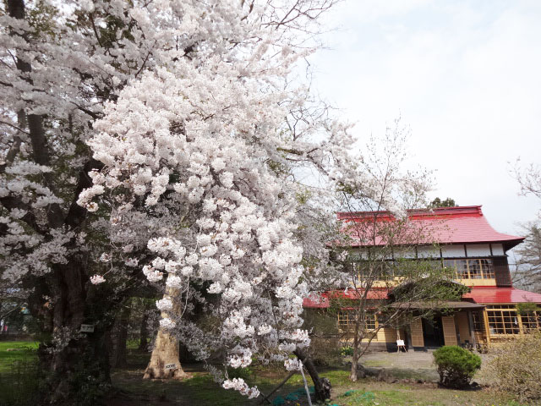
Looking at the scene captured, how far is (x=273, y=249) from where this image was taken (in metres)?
4.80

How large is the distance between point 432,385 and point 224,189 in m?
10.1

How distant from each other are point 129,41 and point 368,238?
31.2 feet

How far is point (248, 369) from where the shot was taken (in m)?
12.1

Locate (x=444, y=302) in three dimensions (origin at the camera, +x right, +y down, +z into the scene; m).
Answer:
(6.62, 3.78, 13.56)

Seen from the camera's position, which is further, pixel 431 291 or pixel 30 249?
pixel 431 291

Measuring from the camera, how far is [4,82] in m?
6.17

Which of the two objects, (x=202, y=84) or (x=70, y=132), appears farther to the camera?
(x=70, y=132)

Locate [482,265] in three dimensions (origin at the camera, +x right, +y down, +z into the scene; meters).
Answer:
(13.27, 3.89, 22.31)

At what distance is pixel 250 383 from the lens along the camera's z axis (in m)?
11.7

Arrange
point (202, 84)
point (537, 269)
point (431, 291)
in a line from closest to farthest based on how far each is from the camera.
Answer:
point (202, 84)
point (431, 291)
point (537, 269)

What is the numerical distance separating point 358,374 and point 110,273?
30.6 ft

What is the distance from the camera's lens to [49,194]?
5.60 meters

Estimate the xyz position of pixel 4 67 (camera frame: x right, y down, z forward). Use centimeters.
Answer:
(-502, -256, 673)

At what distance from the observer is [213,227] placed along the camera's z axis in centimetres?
476

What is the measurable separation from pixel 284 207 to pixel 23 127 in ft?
20.4

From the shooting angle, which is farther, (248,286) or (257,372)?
(257,372)

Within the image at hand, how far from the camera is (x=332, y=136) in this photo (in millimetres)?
8062

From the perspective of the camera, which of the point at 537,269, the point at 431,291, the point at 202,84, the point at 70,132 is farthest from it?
the point at 537,269

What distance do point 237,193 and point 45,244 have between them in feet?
11.0

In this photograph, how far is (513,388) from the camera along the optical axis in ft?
25.5

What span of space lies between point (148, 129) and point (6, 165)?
146 inches

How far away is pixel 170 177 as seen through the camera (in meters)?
6.79
